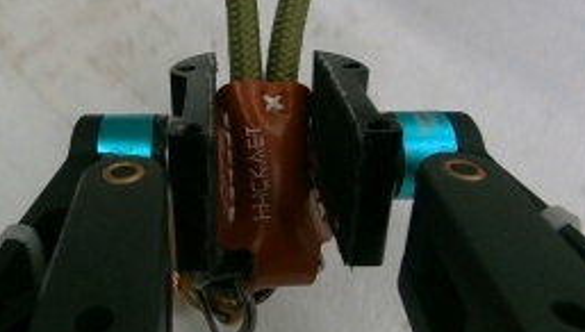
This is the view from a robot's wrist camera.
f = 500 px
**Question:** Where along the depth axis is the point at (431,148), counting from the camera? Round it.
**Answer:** roughly 9 cm

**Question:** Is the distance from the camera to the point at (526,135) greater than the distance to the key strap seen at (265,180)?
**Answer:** yes

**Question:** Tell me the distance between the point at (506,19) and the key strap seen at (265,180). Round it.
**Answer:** roughly 13 cm

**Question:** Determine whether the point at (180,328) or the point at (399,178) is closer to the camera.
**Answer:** the point at (399,178)

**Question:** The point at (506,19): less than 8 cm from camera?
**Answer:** no

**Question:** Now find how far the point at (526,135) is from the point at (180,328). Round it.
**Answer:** roughly 12 cm

